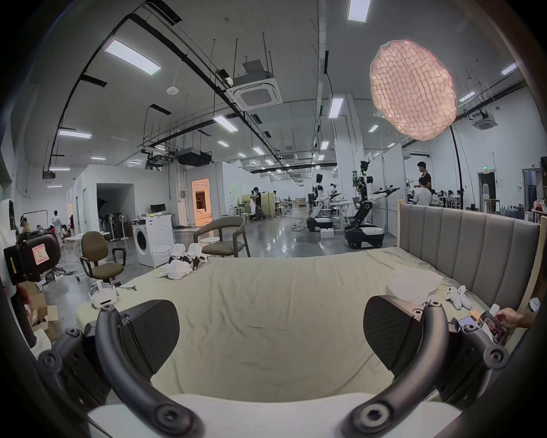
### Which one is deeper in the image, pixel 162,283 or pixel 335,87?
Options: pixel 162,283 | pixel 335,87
pixel 335,87

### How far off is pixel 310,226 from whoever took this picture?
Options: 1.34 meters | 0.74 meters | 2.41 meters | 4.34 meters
4.34 meters

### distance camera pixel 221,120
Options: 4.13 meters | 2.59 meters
4.13 meters

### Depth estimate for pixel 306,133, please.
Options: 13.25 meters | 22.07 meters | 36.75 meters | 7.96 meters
7.96 meters

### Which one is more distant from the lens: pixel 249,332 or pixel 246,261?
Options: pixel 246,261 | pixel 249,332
pixel 246,261

